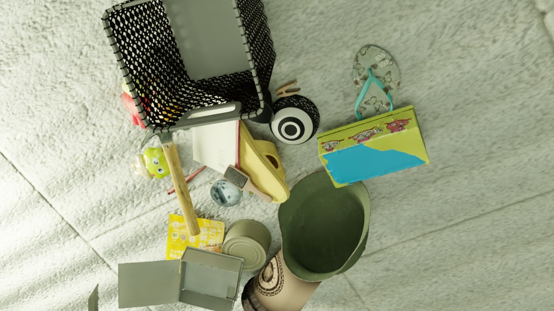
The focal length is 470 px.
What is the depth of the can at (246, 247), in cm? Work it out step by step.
Edge pixels: (246, 219), (246, 271)
Physical size ≈ 14.5 cm
Apparent size = 271 − 219 = 52 px
Distance = focal length × physical size / apparent size = 470 × 14.5 / 52 = 131.1 cm
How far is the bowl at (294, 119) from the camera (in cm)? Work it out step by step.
Edge pixels: (269, 123), (319, 123)
Physical size ≈ 11.5 cm
Apparent size = 319 − 269 = 50 px
Distance = focal length × physical size / apparent size = 470 × 11.5 / 50 = 108.1 cm
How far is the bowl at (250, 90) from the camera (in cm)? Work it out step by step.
Edge pixels: (252, 83), (252, 121)
Physical size ≈ 8.7 cm
Apparent size = 121 − 83 = 38 px
Distance = focal length × physical size / apparent size = 470 × 8.7 / 38 = 107.6 cm
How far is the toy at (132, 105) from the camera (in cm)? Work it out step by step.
Edge pixels: (123, 79), (144, 129)
Physical size ≈ 13.0 cm
Apparent size = √((144 − 123)² + (129 − 79)²) = 54 px
Distance = focal length × physical size / apparent size = 470 × 13.0 / 54 = 113.1 cm
